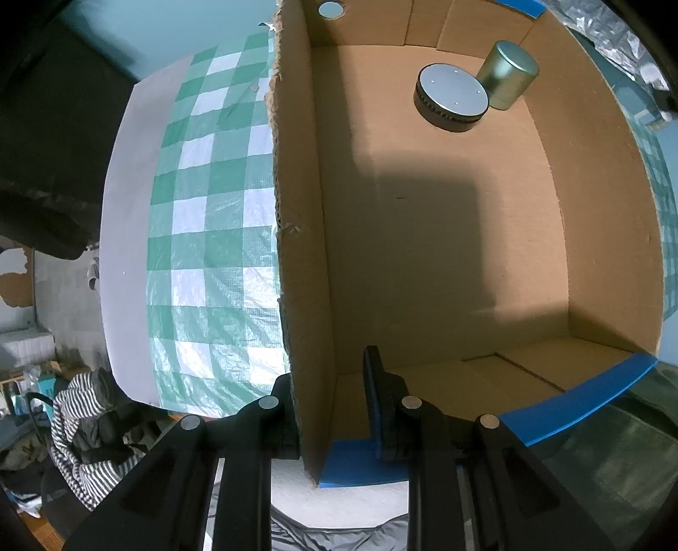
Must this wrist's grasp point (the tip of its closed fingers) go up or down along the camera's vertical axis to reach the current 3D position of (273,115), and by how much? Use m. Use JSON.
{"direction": "up", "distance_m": 0.089}

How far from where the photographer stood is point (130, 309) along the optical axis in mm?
191

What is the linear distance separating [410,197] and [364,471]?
6.72 inches

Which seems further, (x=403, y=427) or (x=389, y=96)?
(x=389, y=96)

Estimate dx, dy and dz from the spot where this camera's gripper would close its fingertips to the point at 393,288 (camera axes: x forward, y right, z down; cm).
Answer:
(4.8, 3.9, -3.3)

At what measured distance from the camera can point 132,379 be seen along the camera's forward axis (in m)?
0.19

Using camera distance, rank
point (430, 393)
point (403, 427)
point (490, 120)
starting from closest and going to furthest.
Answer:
point (403, 427)
point (430, 393)
point (490, 120)

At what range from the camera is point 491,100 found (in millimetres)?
163

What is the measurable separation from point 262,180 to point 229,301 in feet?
0.32

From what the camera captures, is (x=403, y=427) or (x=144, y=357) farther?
(x=144, y=357)

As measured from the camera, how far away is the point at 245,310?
18.5 cm

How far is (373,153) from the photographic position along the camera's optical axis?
177 mm

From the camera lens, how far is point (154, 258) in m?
0.19

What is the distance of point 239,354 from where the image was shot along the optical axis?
0.19m

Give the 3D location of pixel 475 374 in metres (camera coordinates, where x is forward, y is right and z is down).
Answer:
(0.145, 0.090, 0.058)

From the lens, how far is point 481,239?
175mm

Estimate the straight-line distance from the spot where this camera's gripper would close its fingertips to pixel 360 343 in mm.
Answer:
52

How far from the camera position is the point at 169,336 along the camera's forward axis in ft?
0.62

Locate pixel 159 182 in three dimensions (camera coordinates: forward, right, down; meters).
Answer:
(0.187, -0.165, -0.096)

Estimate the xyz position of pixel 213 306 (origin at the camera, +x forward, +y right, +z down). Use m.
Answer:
(0.186, -0.096, 0.016)

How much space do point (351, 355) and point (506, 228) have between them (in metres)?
0.16

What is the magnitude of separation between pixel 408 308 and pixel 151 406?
0.26 metres

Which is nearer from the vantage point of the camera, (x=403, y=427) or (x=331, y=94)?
(x=403, y=427)

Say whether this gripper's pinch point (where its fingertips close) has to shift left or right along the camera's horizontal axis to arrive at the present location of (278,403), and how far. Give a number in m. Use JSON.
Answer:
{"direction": "left", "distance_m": 0.019}

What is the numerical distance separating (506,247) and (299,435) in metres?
0.20

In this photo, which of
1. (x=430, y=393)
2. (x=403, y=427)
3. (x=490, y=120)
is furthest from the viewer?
(x=490, y=120)

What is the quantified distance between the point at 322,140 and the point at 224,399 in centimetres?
22.2
